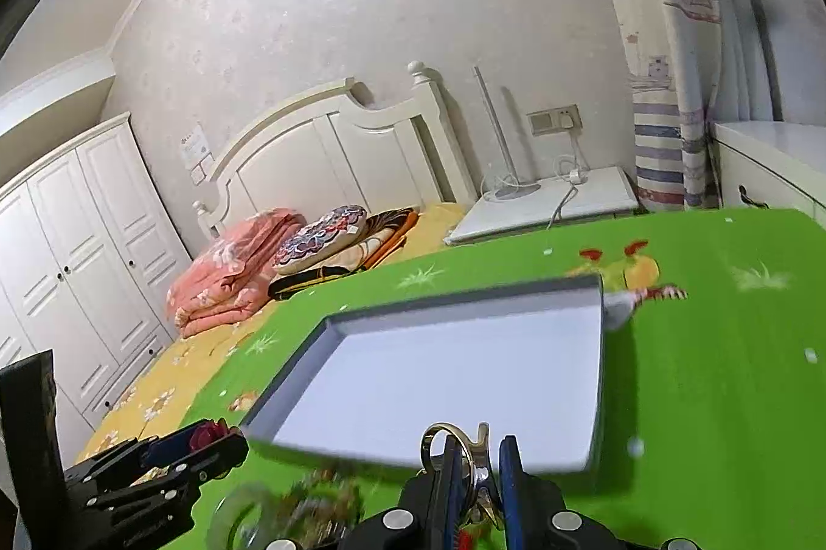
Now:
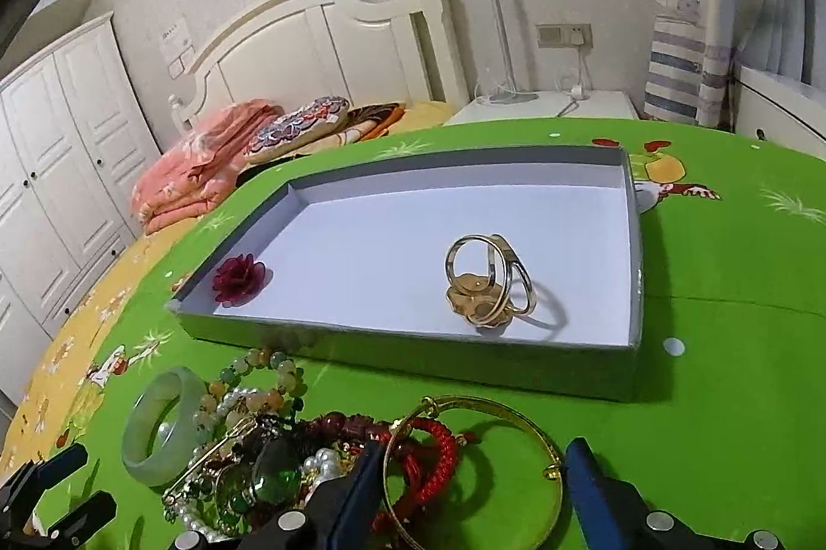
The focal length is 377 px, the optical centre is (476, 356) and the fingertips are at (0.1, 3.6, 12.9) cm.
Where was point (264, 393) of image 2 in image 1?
[331, 504]
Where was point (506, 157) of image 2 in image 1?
[503, 295]
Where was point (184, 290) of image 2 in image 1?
[248, 418]
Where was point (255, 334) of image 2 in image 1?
[317, 460]
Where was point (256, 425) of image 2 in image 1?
[329, 529]
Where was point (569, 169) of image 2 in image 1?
[558, 297]
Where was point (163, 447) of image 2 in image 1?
[247, 546]
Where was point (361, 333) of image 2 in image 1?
[401, 465]
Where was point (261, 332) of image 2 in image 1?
[323, 460]
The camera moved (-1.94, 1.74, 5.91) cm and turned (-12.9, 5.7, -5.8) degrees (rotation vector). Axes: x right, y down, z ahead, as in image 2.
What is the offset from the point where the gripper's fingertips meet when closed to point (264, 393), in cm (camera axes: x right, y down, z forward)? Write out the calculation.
Match in image 1: (331, 504)
Lens distortion: too large to triangulate
Depth by eye ≈ 15.7 cm
Right of the camera ≈ -10.0 cm
Down from the camera ≈ 1.7 cm
From the fingertips = (right, down, depth) - fingertips = (-10.0, 1.7, 15.7) - (0.1, 3.6, 12.9) = (-10.1, -1.9, 2.8) cm
If I closed now, would that point be between the fingertips? no
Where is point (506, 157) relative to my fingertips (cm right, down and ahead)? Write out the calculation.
Match in image 1: (503, 295)
Lens distortion: too large to triangulate
Depth by eye ≈ 23.5 cm
Right of the camera ≈ 2.1 cm
Down from the camera ≈ -13.9 cm
From the fingertips = (right, down, depth) - fingertips = (2.1, -13.9, 23.5) - (0.1, 3.6, 12.9) = (2.0, -17.5, 10.6) cm
If I closed now, would that point be between the fingertips? no
